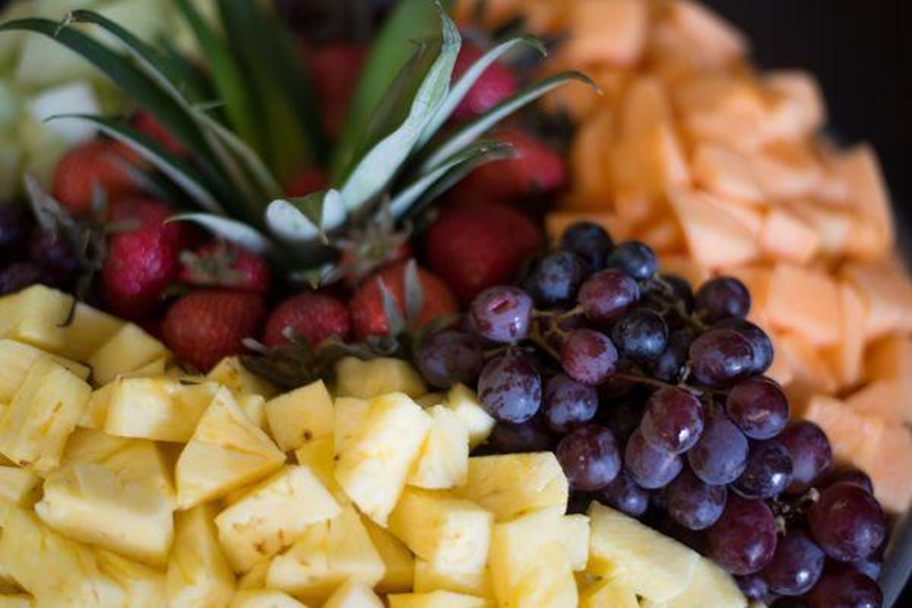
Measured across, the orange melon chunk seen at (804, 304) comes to 3.1 cm.
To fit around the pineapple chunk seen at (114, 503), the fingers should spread 2.9 cm.
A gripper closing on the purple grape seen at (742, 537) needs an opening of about 1.9 cm.
